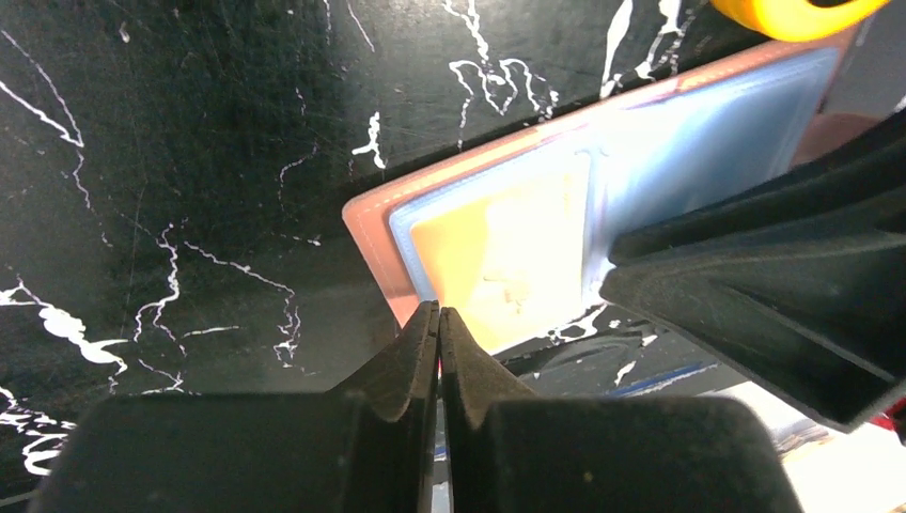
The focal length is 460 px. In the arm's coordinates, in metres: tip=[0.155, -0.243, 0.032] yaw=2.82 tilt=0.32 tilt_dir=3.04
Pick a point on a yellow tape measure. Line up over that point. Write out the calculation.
Yellow tape measure: at (794, 24)
Spot straight below the gripper: (425, 286)
Error right in the image ≈ 0.085 m
Error up in the image ≈ 0.082 m
Image right, in the arm's axes = (cos(yaw), sin(yaw)) = (cos(2.82), sin(2.82)) = (-0.949, 0.316)
Image up, in the arm's axes = (-sin(yaw), cos(yaw)) = (-0.316, -0.949)
Move = error right · image right + error up · image up = 0.085 · (-0.949, 0.316) + 0.082 · (-0.316, -0.949) = (-0.107, -0.051) m
Target = tip + move = (0.155, -0.243) + (-0.107, -0.051) = (0.048, -0.294) m
Distance to move = √((-0.107)² + (-0.051)²) = 0.119 m
Lined up to begin with (within 0.02 m)? 0.119 ≥ 0.02, so no
